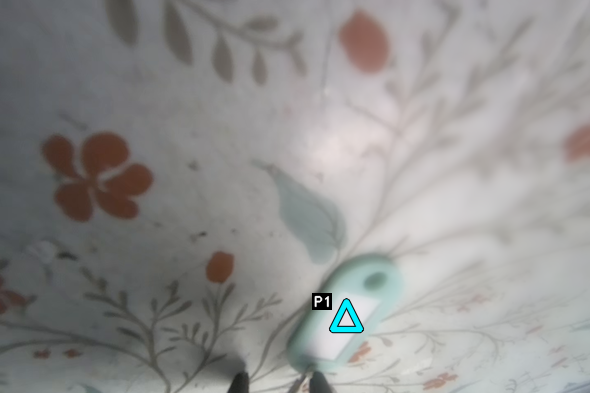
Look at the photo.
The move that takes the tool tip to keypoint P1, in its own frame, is 22 millimetres to the right, 28 millimetres up and 3 millimetres forward.
